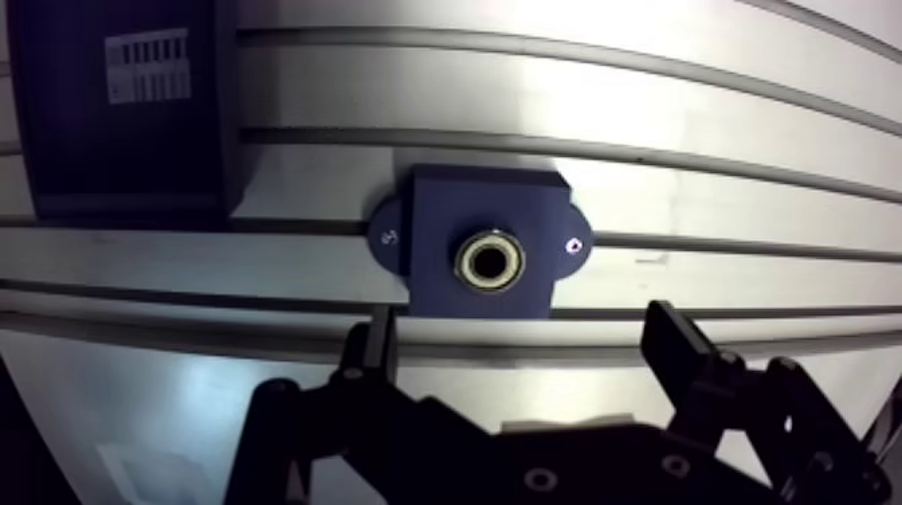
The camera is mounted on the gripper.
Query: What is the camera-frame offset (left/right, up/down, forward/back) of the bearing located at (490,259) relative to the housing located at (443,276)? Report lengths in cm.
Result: Right 2.3 cm / up 0.8 cm / back 0.5 cm
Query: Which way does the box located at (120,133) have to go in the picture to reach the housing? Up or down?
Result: Down
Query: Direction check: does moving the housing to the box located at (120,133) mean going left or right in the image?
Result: Left
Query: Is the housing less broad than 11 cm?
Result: Yes
